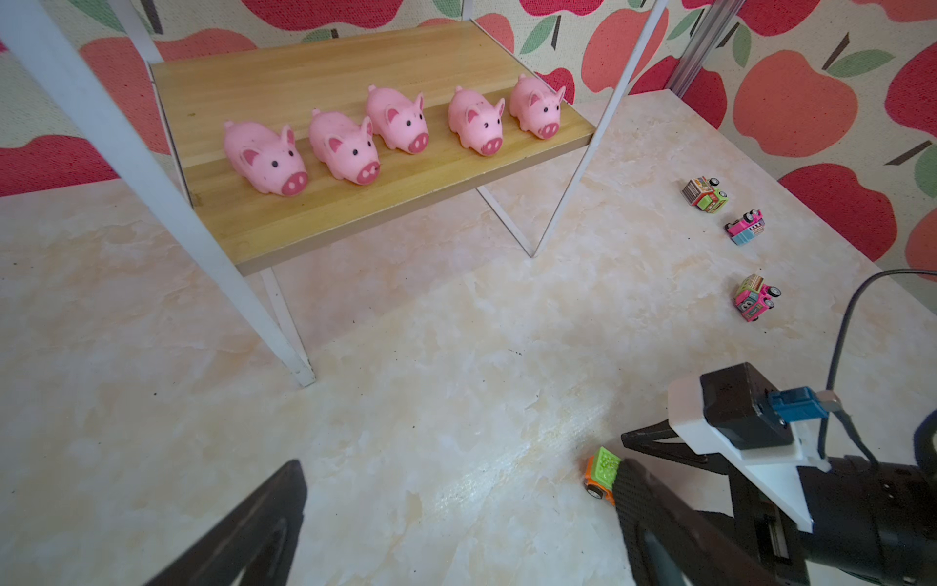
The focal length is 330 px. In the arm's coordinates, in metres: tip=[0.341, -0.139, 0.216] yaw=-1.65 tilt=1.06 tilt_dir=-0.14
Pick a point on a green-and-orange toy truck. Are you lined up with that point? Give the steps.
Green-and-orange toy truck: pixel (603, 464)
Spot straight below the gripper: (431, 505)
Offset right in the picture ~ 0.140 m
Offset up in the picture ~ 0.025 m
Picture right, in the arm's axes = (cos(yaw), sin(yaw)) = (cos(-1.65), sin(-1.65)) = (-0.079, -0.997)
Picture up, in the arm's axes = (-sin(yaw), cos(yaw)) = (0.997, -0.079)
Move = offset right * picture right + offset up * picture up = 0.140 * (-0.079, -0.997) + 0.025 * (0.997, -0.079) = (0.014, -0.142) m
Target = tip + move = (0.341, -0.139) + (0.014, -0.142) = (0.355, -0.281) m
Length of the move = sqrt(0.014**2 + (-0.142)**2) = 0.143 m
Lined up (within 0.02 m)? 0.143 >= 0.02, so no
